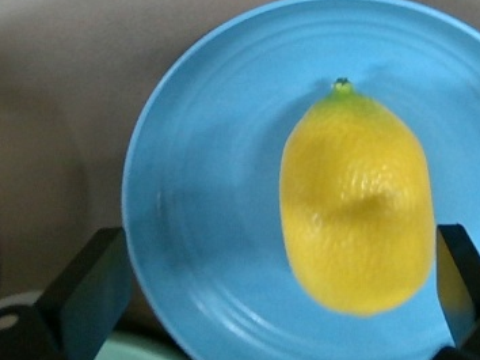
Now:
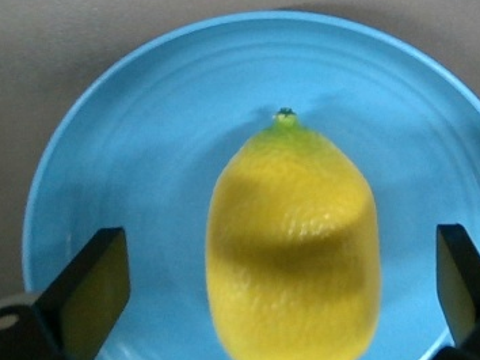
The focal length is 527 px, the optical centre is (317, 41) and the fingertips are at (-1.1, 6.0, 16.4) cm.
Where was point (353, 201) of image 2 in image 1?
[406, 155]
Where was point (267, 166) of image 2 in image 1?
[330, 127]
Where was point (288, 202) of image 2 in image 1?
[350, 156]
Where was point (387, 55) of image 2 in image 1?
[430, 26]
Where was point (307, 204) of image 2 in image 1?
[366, 157]
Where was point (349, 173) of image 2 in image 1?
[401, 131]
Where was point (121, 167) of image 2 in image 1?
[199, 139]
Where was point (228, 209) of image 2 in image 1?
[298, 166]
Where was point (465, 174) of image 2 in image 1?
out of view
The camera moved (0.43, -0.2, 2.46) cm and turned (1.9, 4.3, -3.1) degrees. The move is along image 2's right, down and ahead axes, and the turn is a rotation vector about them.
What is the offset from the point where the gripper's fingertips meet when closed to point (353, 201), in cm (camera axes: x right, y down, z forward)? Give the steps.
Same point in image 1: (406, 155)
Lens distortion: small
With the camera's turn undone = (406, 155) rotated by (-1.9, -4.3, 3.1) degrees = (360, 176)
Disparity in y = 176 - 201 = -25 px
Pixels from centre = 176 - 41 = 135 px
Depth = (focal length × move down - pixels from centre × move ahead) / disparity = (527 × (-0.2) - 135 × 2.46) / (-25) = (-105.4 - 332.1) / (-25) = -437.5 / (-25) = 17.5 cm
Right of the camera = (x - centre x) × depth / focal length = (353 - 317) × 17.5 / 527 = 1.2 cm
Down from the camera = (y - centre y) × depth / focal length = (201 - 41) × 17.5 / 527 = 5.3 cm
Offset = (right, down, depth) - fingertips = (1.2, 5.3, 17.5) - (-1.1, 6.0, 16.4) = (2.3, -0.7, 1.1) cm
If I closed now, would that point be between the fingertips? maybe
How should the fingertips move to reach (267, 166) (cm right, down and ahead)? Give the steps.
Same point in image 1: (330, 127)
Lens distortion: small
With the camera's turn undone = (330, 127) rotated by (-1.9, -4.3, 3.1) degrees = (285, 145)
Disparity in y = 145 - 166 = -21 px
Pixels from centre = 145 - 41 = 104 px
Depth = (focal length × move down - pixels from centre × move ahead) / disparity = (527 × (-0.2) - 104 × 2.46) / (-21) = (-105.4 - 255.84) / (-21) = -361.24 / (-21) = 17.2 cm
Right of the camera = (x - centre x) × depth / focal length = (267 - 317) × 17.2 / 527 = -1.6 cm
Down from the camera = (y - centre y) × depth / focal length = (166 - 41) × 17.2 / 527 = 4.1 cm
Offset = (right, down, depth) - fingertips = (-1.6, 4.1, 17.2) - (-1.1, 6.0, 16.4) = (-0.5, -1.9, 0.8) cm
If I closed now, would that point be between the fingertips? maybe
